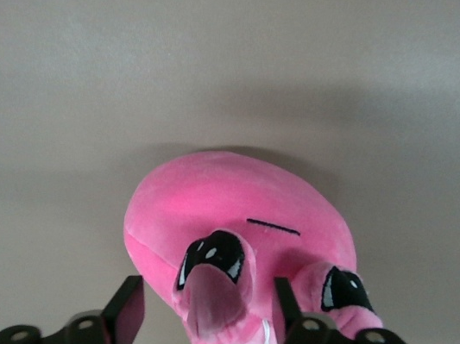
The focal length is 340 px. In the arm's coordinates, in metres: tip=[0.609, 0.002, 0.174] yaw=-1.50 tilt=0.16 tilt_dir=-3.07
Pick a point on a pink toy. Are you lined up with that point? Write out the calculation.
Pink toy: pixel (220, 222)
Where the gripper would land: (206, 304)
Offset right in the picture ≈ 0.007 m
Offset up in the picture ≈ 0.026 m
Picture right, in the arm's axes = (cos(yaw), sin(yaw)) = (cos(-1.50), sin(-1.50)) = (0.071, -0.997)
Picture up, in the arm's axes = (-sin(yaw), cos(yaw)) = (0.997, 0.071)
Move = offset right × picture right + offset up × picture up = 0.007 × (0.071, -0.997) + 0.026 × (0.997, 0.071) = (0.026, -0.005) m
Target = tip + move = (0.609, 0.002) + (0.026, -0.005) = (0.635, -0.003) m
Length of the move = √(0.026² + (-0.005)²) = 0.026 m
Lined up (within 0.02 m)? 0.026 ≥ 0.02, so no
